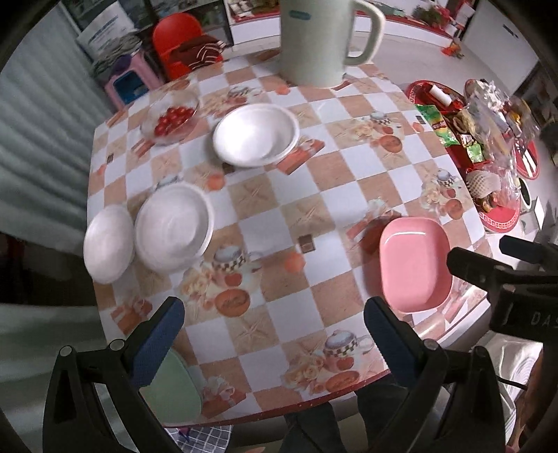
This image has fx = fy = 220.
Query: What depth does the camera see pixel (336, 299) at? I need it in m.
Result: Around 0.282 metres.
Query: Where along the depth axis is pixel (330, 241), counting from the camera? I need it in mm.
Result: Around 300 millimetres.
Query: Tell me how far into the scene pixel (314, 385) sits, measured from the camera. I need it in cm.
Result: Around 25.2 centimetres.
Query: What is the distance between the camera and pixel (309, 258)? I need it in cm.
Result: Around 29.6 centimetres.
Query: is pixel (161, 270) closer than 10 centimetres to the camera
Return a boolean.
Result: False
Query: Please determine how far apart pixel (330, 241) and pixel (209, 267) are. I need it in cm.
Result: Around 17.8 centimetres.
